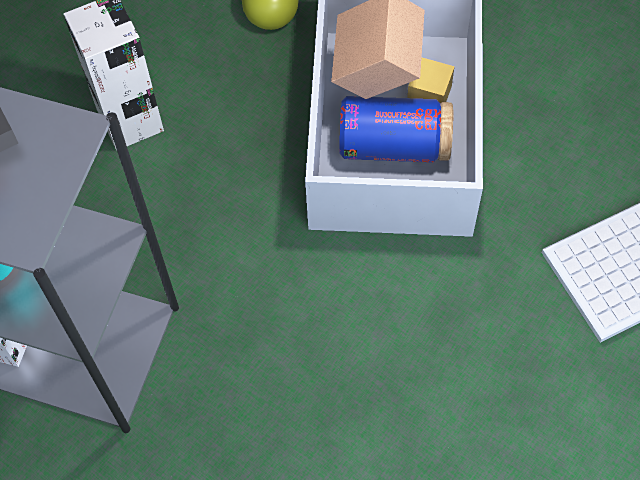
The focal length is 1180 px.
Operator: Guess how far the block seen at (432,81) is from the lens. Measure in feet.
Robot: 4.9
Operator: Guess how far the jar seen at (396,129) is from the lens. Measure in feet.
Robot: 4.7
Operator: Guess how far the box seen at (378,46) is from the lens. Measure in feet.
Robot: 4.4
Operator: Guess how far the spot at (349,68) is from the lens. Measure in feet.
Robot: 4.5
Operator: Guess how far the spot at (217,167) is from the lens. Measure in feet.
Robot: 4.9
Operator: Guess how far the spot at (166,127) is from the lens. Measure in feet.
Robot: 5.0
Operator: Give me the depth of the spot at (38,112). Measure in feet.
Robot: 3.4
